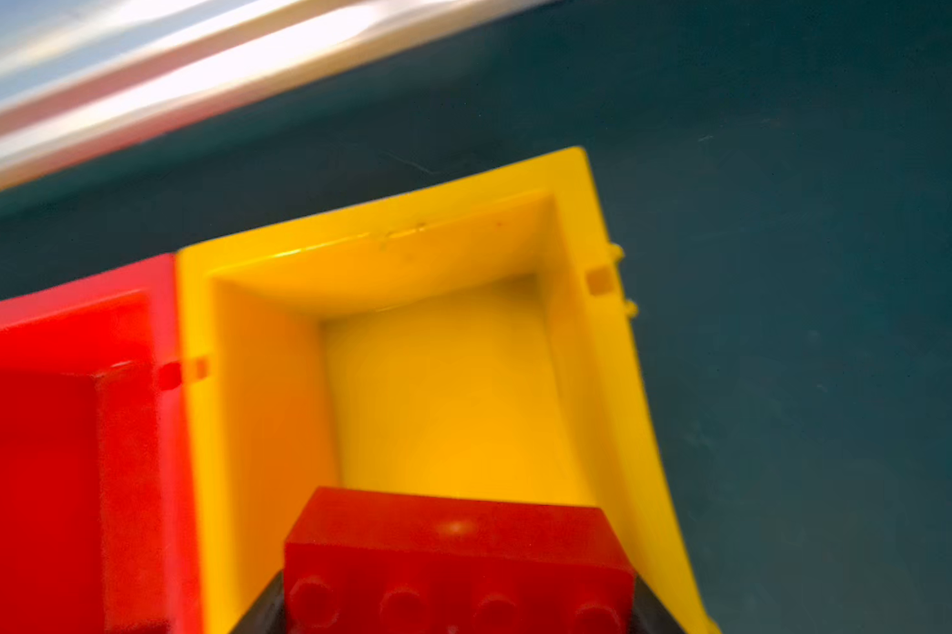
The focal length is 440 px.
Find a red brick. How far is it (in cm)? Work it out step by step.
Location: (453, 554)
Endpoints: (284, 595), (626, 625)
Span in pixels = sqrt((626 - 284)**2 + (625 - 595)**2) = 343 px
Physical span ~ 5.3 cm
Distance = focal length * physical span / span in pixels = 440 * 5.3 / 343 = 6.8 cm
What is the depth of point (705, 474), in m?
0.167
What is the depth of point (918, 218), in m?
0.166
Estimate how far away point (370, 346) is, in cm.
18.8
